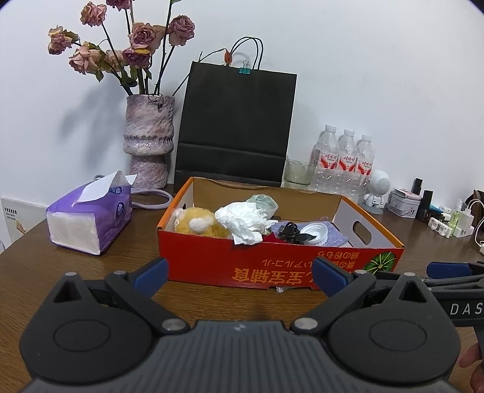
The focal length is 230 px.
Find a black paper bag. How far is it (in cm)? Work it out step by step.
Location: (236, 118)
Endpoints: (180, 126), (288, 139)
Size in the image = sqrt((288 - 180)**2 + (139 - 126)**2) = 109 px
Physical size ~ 24.4 cm
Distance = focal length * physical size / size in the image = 230 * 24.4 / 109 = 51.5 cm
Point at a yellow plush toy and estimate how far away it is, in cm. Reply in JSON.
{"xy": [199, 221], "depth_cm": 26.2}
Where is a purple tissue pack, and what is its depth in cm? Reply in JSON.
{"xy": [84, 221], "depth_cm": 24.3}
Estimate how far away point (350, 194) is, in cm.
62.6
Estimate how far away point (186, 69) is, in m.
0.527
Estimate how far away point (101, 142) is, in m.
0.584
